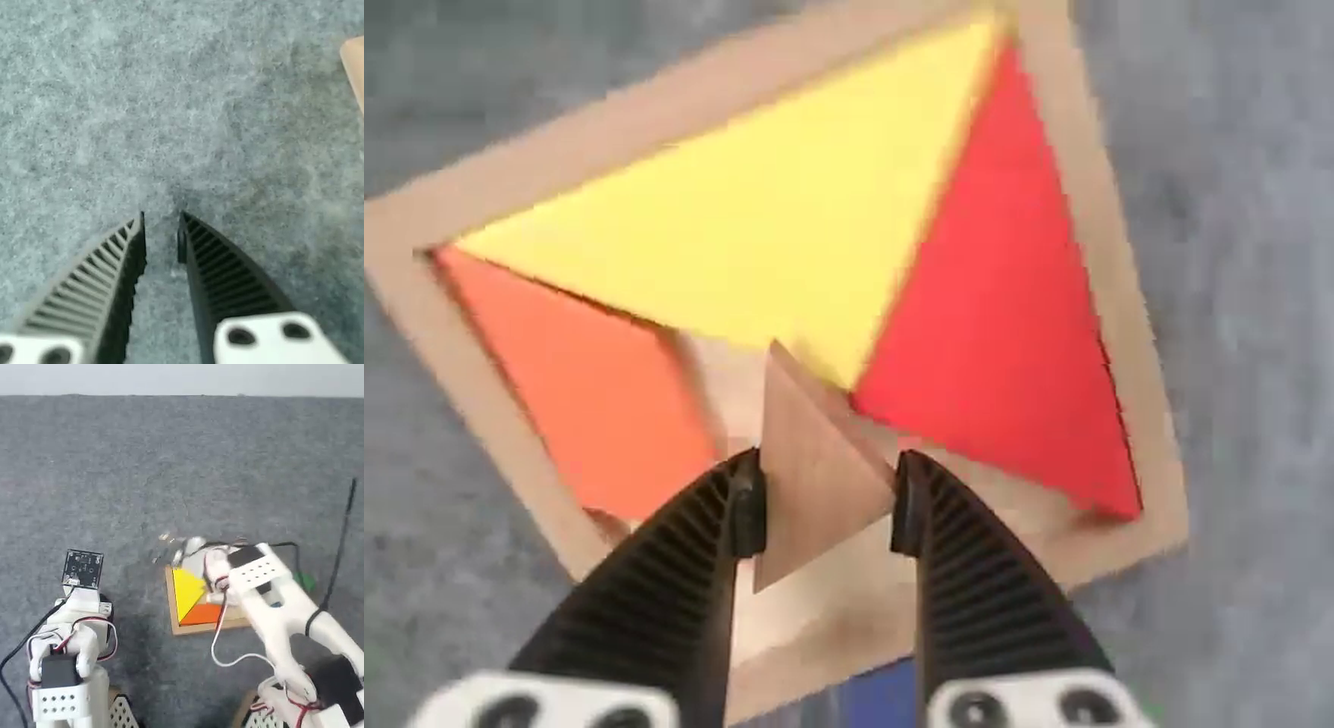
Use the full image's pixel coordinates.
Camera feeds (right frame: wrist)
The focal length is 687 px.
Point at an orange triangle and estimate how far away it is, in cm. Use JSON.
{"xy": [577, 379], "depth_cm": 11.8}
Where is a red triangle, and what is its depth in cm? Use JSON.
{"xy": [1001, 351], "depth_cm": 13.0}
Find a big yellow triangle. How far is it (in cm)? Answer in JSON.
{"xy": [758, 243], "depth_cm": 11.6}
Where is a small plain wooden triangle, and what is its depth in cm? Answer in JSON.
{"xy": [813, 454], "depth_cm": 11.3}
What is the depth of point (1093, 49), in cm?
12.9
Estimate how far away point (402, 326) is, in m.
0.112
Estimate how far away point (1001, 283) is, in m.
0.126
